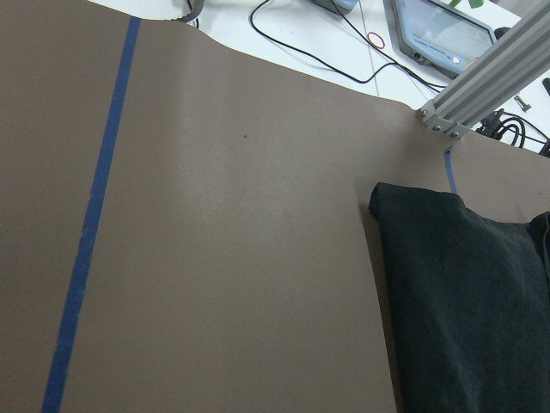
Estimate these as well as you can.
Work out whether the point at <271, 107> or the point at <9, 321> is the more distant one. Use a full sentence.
Of the pair the point at <271, 107> and the point at <9, 321>, the one farther out is the point at <271, 107>.
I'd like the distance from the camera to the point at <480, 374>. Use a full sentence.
From the viewpoint of this photo, the point at <480, 374> is 37.9cm away.
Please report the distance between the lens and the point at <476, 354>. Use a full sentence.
Looking through the camera, the point at <476, 354> is about 38.7cm away.
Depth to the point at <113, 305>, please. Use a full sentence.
The point at <113, 305> appears at a camera distance of 27.8cm.
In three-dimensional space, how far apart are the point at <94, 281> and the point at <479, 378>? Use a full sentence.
The vector from the point at <94, 281> to the point at <479, 378> has a length of 35.1cm.
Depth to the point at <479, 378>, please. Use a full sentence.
From the viewpoint of this photo, the point at <479, 378> is 37.6cm away.
